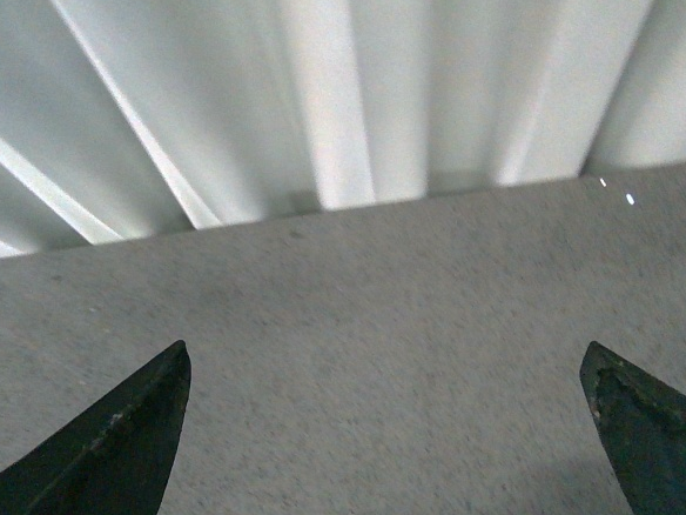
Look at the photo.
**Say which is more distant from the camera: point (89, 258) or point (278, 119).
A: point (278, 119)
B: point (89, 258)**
B

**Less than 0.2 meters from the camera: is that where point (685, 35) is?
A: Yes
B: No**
B

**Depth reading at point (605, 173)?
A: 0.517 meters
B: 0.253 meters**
A

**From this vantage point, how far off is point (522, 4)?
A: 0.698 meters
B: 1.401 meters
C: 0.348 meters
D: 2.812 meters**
C

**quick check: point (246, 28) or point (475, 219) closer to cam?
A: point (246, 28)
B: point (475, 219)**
A

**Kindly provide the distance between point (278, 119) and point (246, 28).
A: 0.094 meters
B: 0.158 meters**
A

